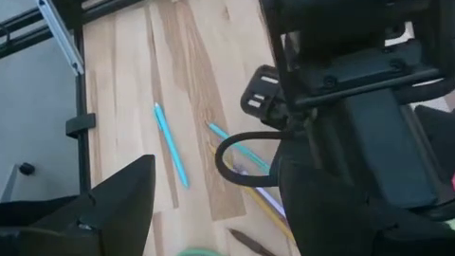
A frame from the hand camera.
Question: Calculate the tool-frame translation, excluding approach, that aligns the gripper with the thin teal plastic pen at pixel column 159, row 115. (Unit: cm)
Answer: Left by 6 centimeters, down by 12 centimeters.

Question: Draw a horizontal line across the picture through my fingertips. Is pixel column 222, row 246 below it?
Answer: Yes.

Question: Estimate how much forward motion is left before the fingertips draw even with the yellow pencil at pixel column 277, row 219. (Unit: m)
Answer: 0.22 meters.

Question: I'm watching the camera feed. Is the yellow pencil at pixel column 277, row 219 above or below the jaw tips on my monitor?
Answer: Below.

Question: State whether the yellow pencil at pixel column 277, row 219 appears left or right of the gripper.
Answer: Right.

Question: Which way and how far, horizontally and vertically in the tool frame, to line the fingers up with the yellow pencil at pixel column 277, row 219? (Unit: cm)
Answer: Right by 10 centimeters, down by 20 centimeters.

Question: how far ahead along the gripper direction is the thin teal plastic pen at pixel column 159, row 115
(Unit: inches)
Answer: 14 inches.

